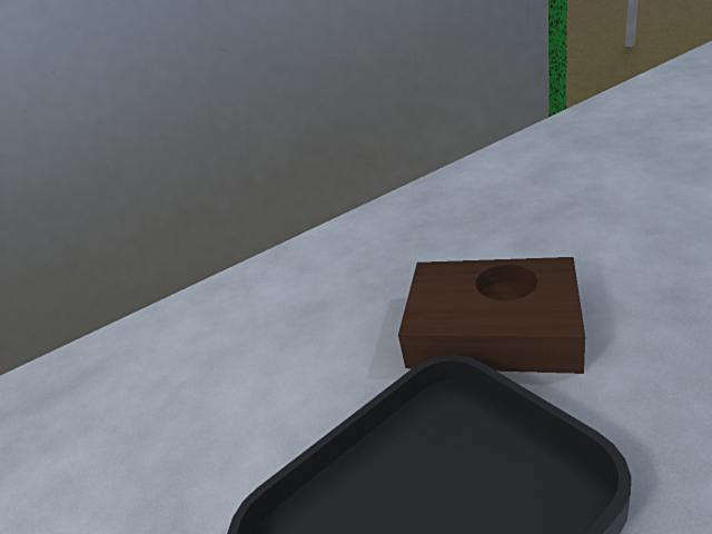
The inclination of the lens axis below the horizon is 33 degrees.
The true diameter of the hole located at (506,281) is 3.2 centimeters.
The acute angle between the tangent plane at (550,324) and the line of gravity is 90 degrees.
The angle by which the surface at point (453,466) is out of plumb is 90 degrees.
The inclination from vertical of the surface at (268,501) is 0 degrees.
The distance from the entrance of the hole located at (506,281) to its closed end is 1.2 centimeters.
